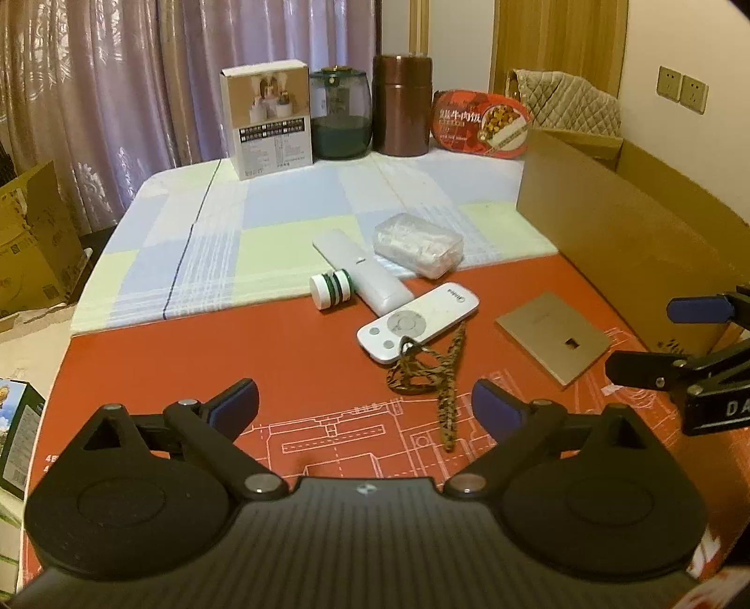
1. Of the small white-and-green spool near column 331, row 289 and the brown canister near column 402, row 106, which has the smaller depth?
the small white-and-green spool
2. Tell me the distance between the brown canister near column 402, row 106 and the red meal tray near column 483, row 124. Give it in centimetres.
~17.0 cm
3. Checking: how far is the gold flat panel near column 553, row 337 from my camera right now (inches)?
~10.8 in
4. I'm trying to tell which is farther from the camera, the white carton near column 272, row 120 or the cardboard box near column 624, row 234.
the white carton
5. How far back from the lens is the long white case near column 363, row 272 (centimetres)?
~32.9 cm
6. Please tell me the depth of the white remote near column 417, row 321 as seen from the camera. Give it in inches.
~11.2 in
